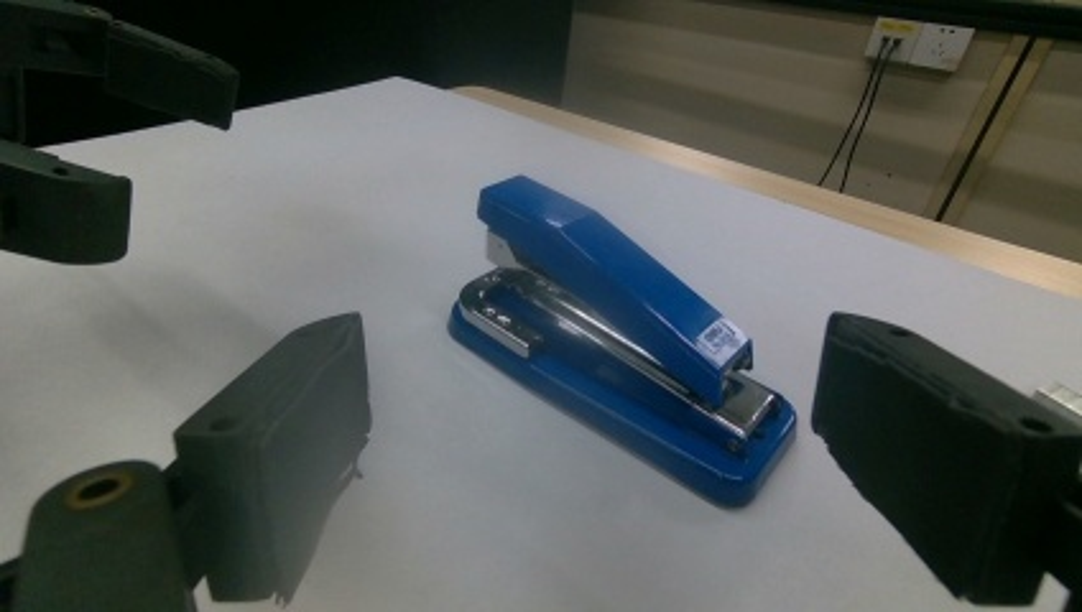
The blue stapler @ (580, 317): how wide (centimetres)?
About 5.9 cm
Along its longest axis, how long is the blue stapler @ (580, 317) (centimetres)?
About 12.9 cm
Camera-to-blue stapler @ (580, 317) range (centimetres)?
About 20.1 cm
